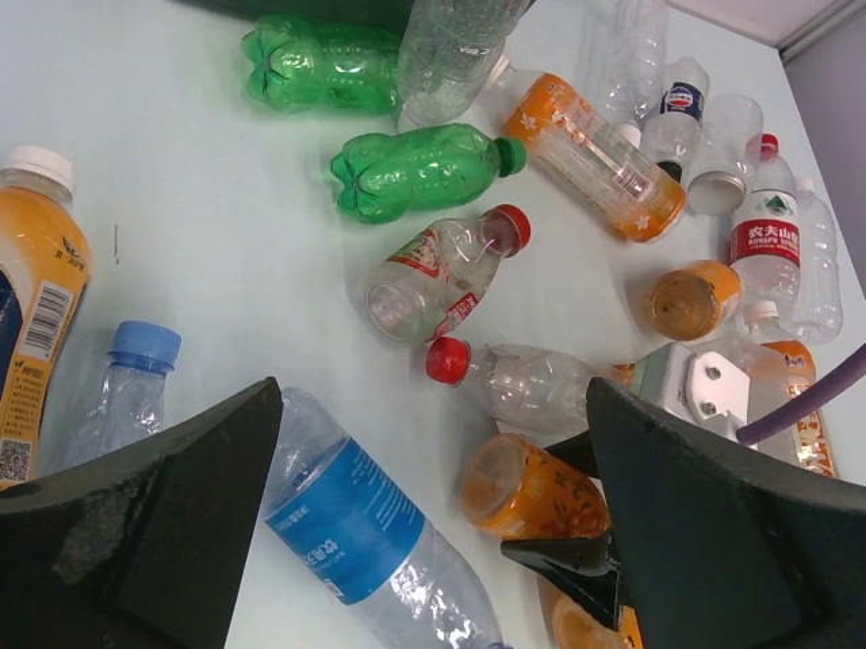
### Quick one: tapping the orange bottle at (521, 492) to move it nearer the blue cap at (140, 338). right or left side, as seen in the image?
(A) left
(B) right
(B) right

### Which way would a fan aimed from the blue cap at (140, 338) at the orange bottle at (521, 492) push the air, right or left as seen by the camera?
(A) right
(B) left
(A) right

